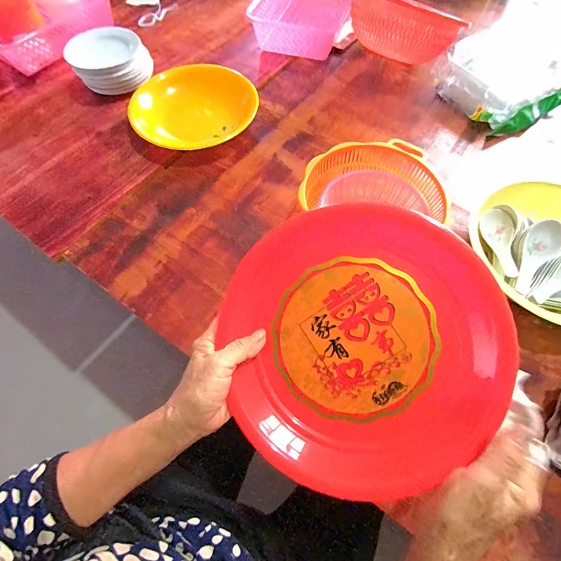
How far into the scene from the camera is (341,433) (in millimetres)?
308

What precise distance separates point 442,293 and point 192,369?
0.243 metres

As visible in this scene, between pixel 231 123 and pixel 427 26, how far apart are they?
0.459m

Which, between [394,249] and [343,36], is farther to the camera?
[343,36]

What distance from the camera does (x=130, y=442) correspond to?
286 mm

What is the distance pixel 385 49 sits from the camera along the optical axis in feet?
2.388

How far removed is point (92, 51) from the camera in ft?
2.138

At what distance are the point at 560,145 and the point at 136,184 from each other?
2.747 ft

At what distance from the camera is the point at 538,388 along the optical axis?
436 mm

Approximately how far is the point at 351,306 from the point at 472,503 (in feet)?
0.576

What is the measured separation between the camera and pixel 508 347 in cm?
26.9

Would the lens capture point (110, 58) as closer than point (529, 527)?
No

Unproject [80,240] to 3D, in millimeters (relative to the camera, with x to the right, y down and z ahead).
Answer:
(-334, -67, 542)

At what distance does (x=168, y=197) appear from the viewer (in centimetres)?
57.8

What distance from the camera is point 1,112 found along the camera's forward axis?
2.345 feet

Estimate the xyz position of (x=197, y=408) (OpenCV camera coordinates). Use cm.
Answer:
(-7.2, 11.1, 28.1)

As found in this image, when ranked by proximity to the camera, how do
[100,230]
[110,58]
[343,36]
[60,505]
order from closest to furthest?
[60,505] < [100,230] < [110,58] < [343,36]

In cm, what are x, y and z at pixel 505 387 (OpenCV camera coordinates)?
(18.4, 8.7, 26.5)

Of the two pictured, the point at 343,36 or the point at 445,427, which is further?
the point at 343,36

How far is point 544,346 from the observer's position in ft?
1.511

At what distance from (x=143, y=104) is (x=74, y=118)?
168mm

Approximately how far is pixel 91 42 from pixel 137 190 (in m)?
0.338

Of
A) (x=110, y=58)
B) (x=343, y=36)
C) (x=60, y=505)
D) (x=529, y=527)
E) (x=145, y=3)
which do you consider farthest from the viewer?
(x=145, y=3)
